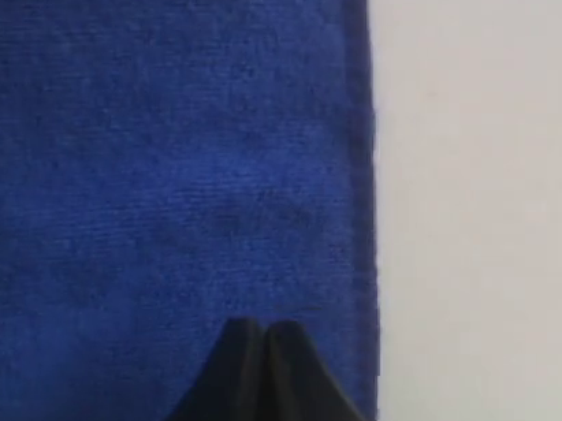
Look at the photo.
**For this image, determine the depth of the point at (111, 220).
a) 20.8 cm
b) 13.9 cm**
b

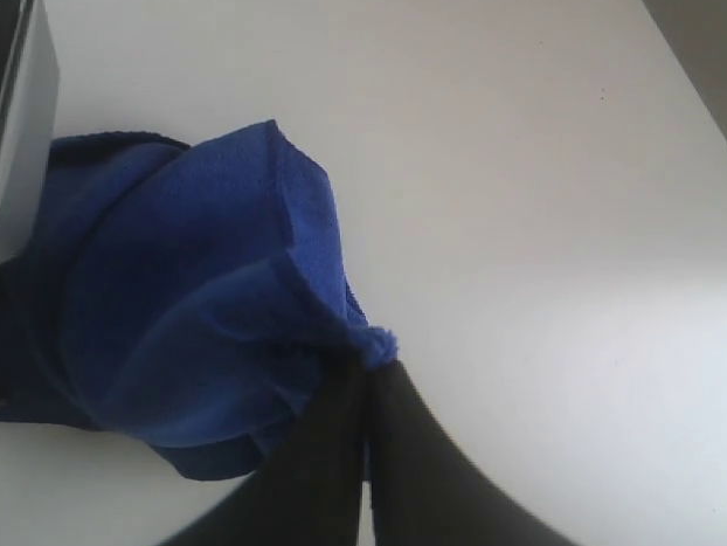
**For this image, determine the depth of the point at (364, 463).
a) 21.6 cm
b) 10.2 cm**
b

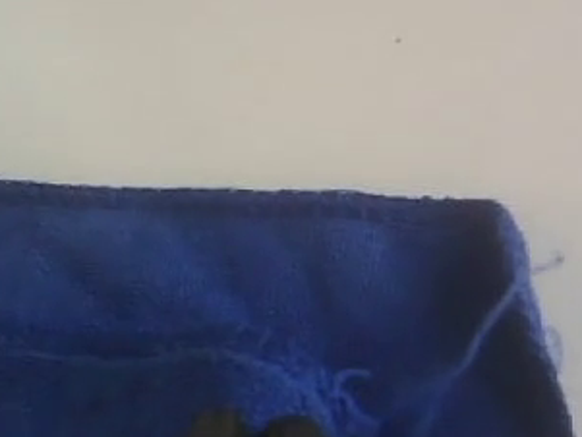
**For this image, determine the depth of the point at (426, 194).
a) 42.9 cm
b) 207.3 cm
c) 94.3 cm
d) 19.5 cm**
d

